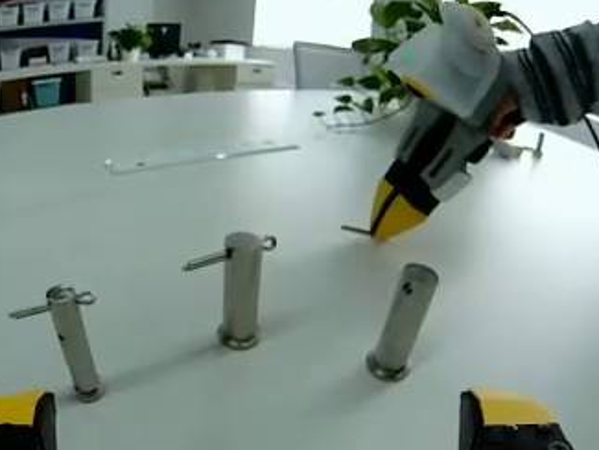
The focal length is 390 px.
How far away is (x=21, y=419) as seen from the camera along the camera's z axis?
0.070 metres

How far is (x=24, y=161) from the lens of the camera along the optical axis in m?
0.452

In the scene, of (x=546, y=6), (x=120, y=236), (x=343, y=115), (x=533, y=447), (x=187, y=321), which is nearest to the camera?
(x=533, y=447)

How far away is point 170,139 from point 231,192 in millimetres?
247

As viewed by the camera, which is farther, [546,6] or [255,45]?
[255,45]

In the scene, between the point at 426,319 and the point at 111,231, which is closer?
the point at 426,319

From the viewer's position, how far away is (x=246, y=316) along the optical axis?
205mm

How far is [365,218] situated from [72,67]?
2.995 m

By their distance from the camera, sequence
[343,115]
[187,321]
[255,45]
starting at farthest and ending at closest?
[255,45], [343,115], [187,321]

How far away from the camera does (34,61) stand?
358.1 cm

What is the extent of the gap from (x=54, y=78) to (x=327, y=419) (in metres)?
4.789

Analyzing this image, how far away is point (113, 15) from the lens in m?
4.136

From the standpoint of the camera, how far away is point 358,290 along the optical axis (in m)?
0.280

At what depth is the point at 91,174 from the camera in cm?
42.4

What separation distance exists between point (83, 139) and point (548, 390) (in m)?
0.683

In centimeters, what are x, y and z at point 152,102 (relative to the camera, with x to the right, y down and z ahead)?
(-37.4, -32.0, 92.2)

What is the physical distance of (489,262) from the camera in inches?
13.52

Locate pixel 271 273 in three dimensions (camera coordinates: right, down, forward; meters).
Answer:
(-0.020, 0.036, 0.285)

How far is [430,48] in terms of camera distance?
0.240 m

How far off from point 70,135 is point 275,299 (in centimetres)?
54.1

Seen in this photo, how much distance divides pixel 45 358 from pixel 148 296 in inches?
3.29

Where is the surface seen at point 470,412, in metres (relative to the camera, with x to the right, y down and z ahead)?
(0.051, 0.053, 0.096)

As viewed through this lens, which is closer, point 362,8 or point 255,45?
point 362,8
